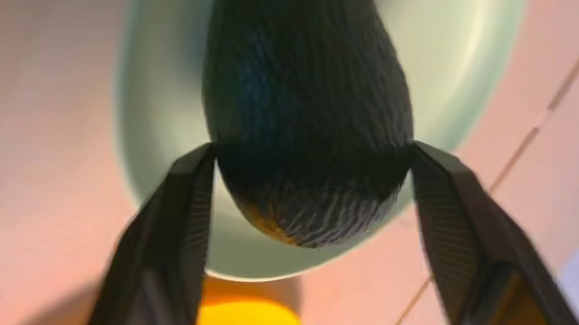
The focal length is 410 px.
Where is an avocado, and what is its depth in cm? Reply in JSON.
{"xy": [307, 97], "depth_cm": 9.4}
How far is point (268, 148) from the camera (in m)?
0.098
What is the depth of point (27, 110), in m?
0.127
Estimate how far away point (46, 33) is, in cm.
11.9
